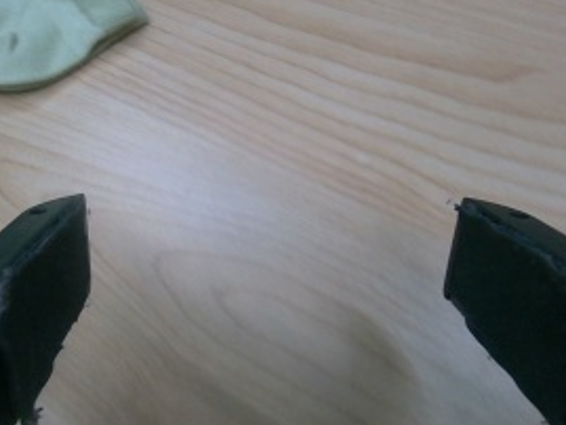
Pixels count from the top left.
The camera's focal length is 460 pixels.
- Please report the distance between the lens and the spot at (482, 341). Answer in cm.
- about 9.2 centimeters
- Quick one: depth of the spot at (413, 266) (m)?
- about 0.135 meters
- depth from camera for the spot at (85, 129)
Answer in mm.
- about 155 millimeters
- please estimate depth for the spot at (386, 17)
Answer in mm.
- about 192 millimeters
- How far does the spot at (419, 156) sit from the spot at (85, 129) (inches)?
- about 4.5 inches
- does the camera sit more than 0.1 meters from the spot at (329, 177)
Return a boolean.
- true
